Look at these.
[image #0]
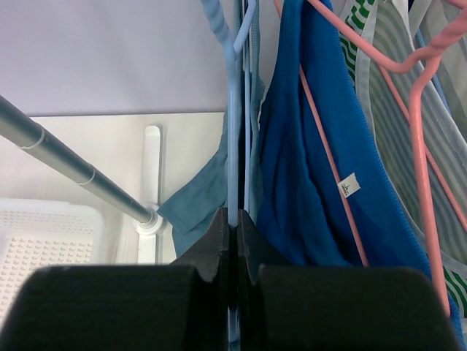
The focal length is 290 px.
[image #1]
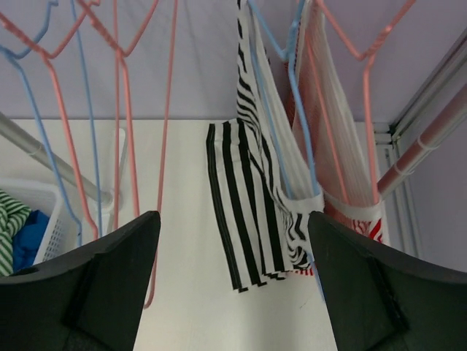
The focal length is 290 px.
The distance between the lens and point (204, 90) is 61.6 centimetres.
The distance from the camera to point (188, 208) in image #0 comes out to 49.6 centimetres.
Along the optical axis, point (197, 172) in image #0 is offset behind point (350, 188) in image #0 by 36.3 centimetres.
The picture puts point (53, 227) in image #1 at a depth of 51.3 centimetres.
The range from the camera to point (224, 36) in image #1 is 48.1 centimetres.
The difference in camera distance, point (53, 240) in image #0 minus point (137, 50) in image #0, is 7.9 centimetres.
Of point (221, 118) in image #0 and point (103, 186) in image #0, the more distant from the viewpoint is point (221, 118) in image #0.
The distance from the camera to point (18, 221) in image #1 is 54.0 centimetres.
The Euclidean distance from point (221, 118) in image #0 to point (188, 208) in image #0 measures 20.4 centimetres.
